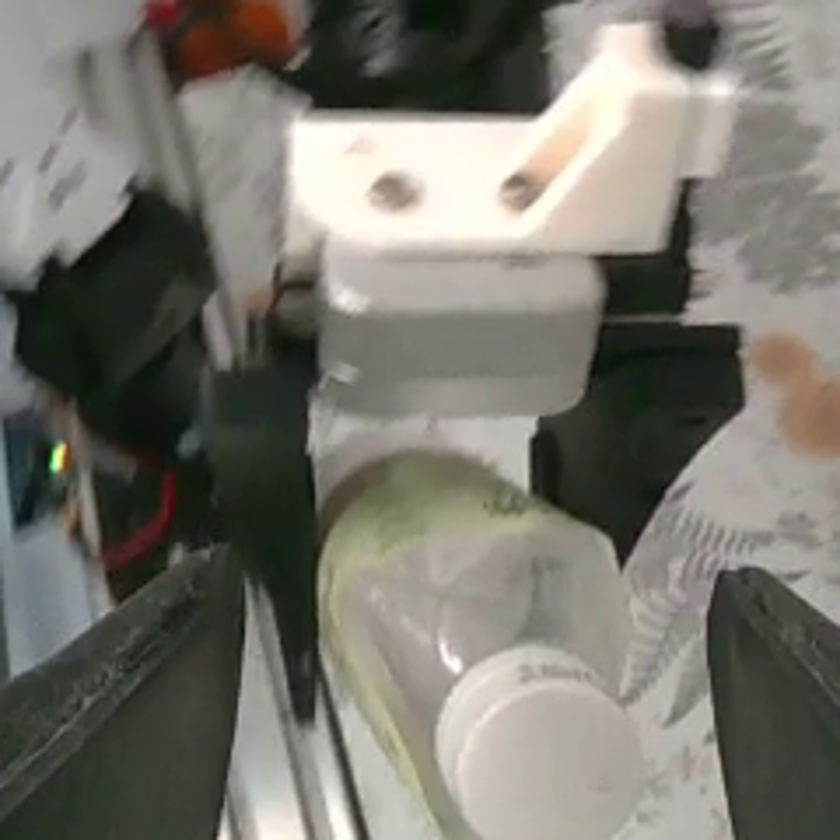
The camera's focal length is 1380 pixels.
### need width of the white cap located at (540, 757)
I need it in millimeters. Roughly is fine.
33

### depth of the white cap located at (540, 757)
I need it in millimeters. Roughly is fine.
209

